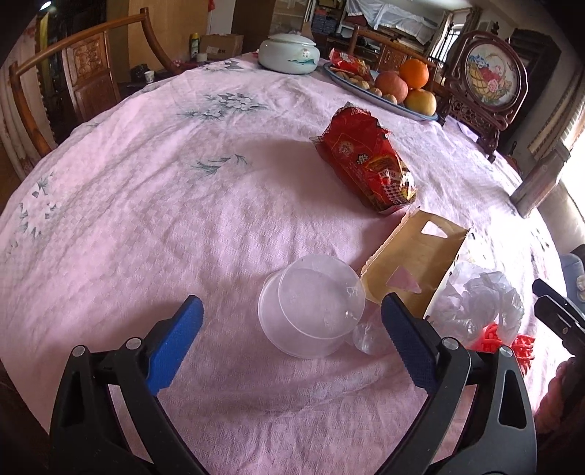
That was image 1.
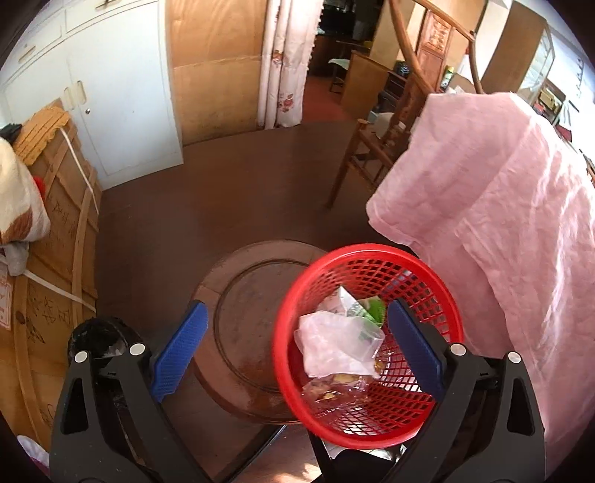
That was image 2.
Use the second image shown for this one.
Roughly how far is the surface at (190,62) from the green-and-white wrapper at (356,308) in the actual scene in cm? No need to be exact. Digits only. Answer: 138
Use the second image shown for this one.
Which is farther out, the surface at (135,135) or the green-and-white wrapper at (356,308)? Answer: surface at (135,135)
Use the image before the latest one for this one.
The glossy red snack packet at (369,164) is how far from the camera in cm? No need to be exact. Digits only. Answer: 17
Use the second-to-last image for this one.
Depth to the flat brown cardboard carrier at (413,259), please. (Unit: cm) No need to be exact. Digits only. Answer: 14
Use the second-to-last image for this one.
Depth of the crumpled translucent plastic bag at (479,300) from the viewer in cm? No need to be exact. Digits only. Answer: 10
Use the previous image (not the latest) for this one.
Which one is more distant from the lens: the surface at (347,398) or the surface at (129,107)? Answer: surface at (129,107)
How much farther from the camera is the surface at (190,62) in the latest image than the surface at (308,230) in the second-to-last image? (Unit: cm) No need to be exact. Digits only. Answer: 72
